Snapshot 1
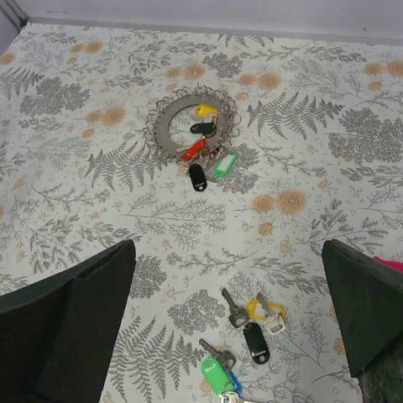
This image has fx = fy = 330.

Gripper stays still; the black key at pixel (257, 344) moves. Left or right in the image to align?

Left.

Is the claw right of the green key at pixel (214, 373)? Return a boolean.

True

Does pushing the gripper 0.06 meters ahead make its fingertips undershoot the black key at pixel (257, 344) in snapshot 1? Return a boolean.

False

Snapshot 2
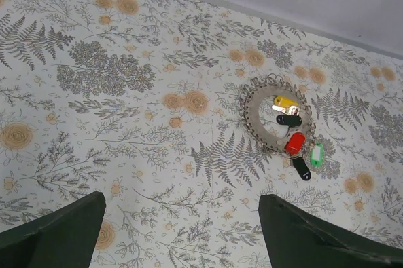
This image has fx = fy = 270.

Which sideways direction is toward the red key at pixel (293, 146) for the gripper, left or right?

Right.

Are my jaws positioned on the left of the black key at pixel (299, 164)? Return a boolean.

True

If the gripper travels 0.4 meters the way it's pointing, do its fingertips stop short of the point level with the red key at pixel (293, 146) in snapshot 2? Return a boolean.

False

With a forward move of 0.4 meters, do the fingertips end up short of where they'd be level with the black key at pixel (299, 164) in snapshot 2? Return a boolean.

False

